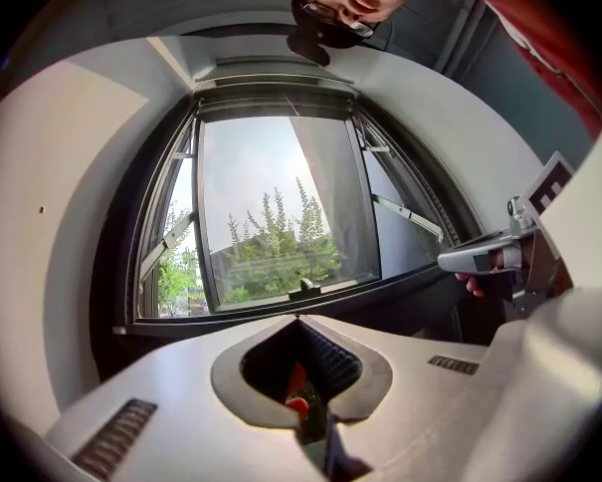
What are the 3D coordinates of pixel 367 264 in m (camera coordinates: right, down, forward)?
(0.294, 0.103, 0.627)

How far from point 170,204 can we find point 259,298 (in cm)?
42.1

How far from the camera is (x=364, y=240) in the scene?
0.618m

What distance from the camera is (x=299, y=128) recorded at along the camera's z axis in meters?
0.543

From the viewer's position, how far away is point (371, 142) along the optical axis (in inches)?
20.92

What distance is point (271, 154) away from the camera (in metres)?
0.519

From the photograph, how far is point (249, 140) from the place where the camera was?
49.8cm

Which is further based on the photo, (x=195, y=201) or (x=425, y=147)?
(x=195, y=201)

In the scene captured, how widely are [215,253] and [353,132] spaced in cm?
76.0

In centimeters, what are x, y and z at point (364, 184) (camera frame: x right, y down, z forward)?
(27.0, -23.9, 58.8)

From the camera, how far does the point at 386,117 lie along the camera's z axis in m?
0.421

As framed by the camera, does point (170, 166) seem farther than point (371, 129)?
No

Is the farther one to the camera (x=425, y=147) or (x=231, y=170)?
(x=231, y=170)

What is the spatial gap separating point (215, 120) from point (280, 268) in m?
0.647

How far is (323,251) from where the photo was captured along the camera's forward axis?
576 millimetres

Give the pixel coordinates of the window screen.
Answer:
(340, 185)

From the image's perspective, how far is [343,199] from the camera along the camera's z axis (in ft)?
1.934

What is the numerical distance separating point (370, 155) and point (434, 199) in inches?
13.95
